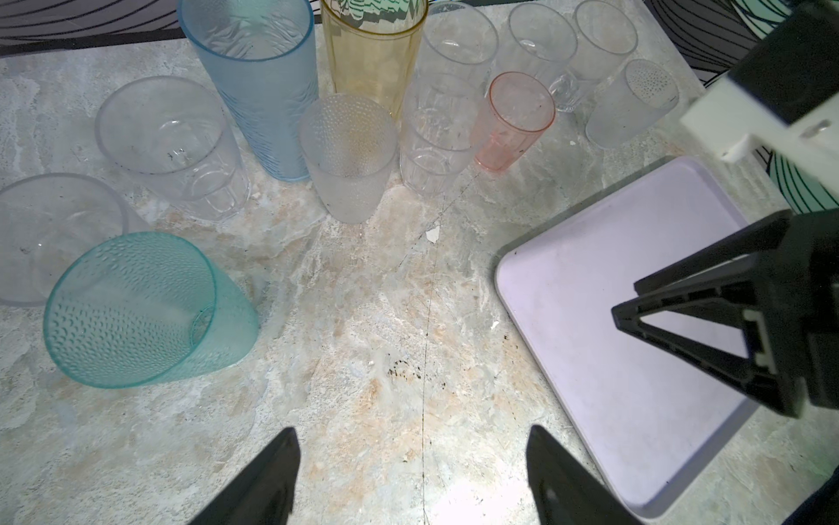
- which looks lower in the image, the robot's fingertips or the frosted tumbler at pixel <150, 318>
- the robot's fingertips
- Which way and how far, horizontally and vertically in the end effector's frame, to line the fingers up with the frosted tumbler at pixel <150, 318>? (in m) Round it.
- 0.19 meters left, 0.04 meters down
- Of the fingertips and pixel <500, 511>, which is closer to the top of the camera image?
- the fingertips
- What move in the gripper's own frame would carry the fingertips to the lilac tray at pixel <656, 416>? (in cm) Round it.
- 26 centimeters right, 18 centimeters down, 15 centimeters forward
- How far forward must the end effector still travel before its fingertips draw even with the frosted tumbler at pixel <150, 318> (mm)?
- about 119 millimeters
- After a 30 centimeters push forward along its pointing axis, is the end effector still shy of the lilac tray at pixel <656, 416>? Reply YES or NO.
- NO
